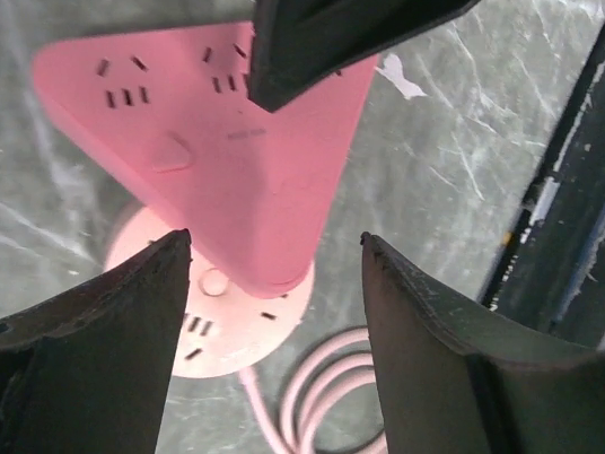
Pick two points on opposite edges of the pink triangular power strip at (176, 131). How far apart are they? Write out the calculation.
True size ~ 12.3 cm
Opposite edges: (35, 85), (336, 183)
Size in pixels = sqrt((336 - 35)**2 + (183 - 85)**2) = 317 px
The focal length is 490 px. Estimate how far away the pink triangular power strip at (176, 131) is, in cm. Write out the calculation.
Depth = focal length * true size / size in pixels = 490 * 12.3 / 317 = 19.0 cm
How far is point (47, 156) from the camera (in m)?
0.22
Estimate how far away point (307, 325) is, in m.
0.29
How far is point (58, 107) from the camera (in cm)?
18.4
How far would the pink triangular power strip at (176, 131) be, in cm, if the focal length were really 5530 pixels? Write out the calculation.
Depth = focal length * true size / size in pixels = 5530 * 12.3 / 317 = 214.6 cm
